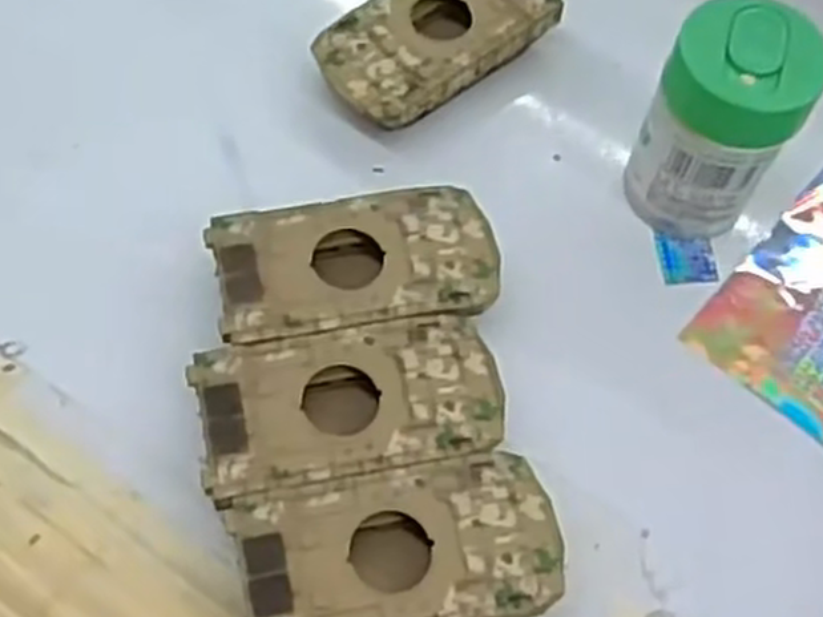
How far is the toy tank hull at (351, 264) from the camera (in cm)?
36.9
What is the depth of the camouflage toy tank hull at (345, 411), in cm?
34.4
